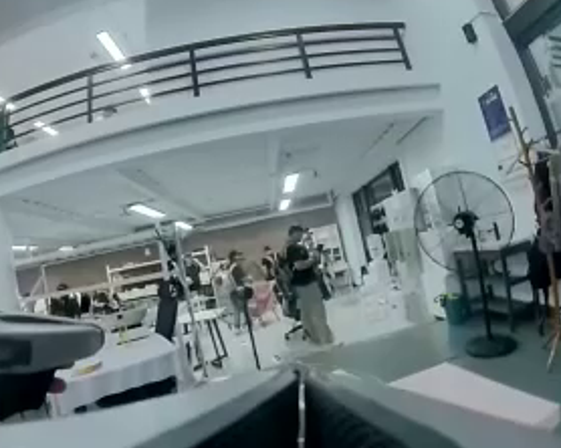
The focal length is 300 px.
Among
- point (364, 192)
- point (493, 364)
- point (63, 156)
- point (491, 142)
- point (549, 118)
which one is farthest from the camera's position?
point (364, 192)

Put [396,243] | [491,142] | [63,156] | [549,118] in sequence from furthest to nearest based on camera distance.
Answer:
[396,243]
[63,156]
[491,142]
[549,118]

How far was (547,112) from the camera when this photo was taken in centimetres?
198.7

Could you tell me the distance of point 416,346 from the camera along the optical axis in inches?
100.10

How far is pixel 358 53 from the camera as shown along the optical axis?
3.316 metres

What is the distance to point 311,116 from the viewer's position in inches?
116.41

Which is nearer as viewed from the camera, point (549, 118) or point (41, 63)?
point (549, 118)

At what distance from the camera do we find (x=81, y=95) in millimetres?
3109

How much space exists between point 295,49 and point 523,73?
2.418 m

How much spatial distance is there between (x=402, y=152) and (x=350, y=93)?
163.4cm

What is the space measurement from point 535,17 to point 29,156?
16.130ft

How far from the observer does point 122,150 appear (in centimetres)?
282.5

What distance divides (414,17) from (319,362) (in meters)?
4.129

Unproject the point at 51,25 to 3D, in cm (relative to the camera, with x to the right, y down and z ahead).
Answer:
(-312.5, -265.9, 317.2)

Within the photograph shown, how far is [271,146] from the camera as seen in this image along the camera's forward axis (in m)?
3.990

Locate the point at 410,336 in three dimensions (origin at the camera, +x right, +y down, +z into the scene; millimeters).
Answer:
(1336, 1168, 2873)

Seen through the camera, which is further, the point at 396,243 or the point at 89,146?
the point at 396,243

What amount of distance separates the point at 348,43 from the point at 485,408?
3.887 metres

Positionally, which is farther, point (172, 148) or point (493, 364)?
point (172, 148)

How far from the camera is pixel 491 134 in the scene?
2413 mm

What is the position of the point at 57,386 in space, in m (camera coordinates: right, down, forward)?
(-0.203, 0.144, 0.224)

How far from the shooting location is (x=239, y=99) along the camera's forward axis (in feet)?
9.420

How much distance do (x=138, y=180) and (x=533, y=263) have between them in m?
4.543
